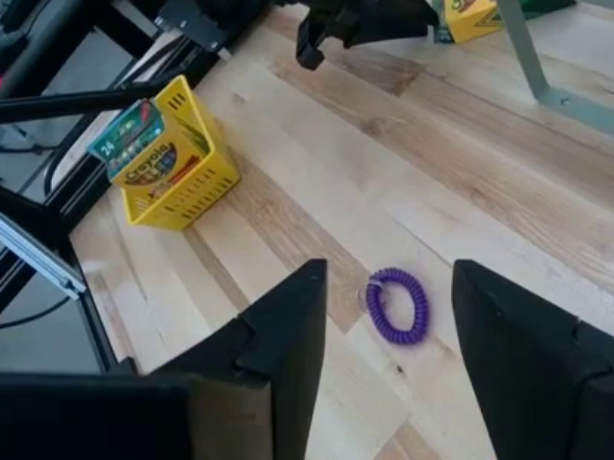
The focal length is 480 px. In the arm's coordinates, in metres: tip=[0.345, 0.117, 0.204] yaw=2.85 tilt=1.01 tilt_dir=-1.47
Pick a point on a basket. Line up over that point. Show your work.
Basket: at (201, 187)
Spot straight below the gripper: (563, 400)
Error right in the image ≈ -0.282 m
Error up in the image ≈ 0.208 m
Image right, in the arm's axes = (cos(yaw), sin(yaw)) = (cos(2.85), sin(2.85)) = (-0.958, 0.287)
Image up, in the arm's axes = (-sin(yaw), cos(yaw)) = (-0.287, -0.958)
Move = error right × image right + error up × image up = -0.282 × (-0.958, 0.287) + 0.208 × (-0.287, -0.958) = (0.210, -0.280) m
New position = tip + move = (0.345, 0.117) + (0.210, -0.280) = (0.555, -0.163) m
Length of the move = √(0.210² + (-0.280)²) = 0.350 m
Lined up before the move (within 0.02 m)? 0.350 ≥ 0.02, so no
